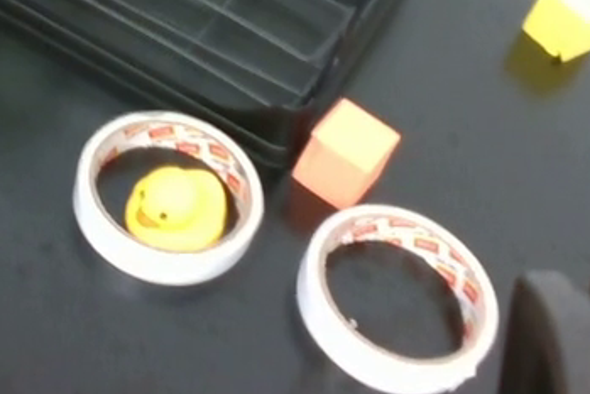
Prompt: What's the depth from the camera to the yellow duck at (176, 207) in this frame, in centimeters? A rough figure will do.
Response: 48 cm

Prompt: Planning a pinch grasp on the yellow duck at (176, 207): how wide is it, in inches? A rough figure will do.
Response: 2 in

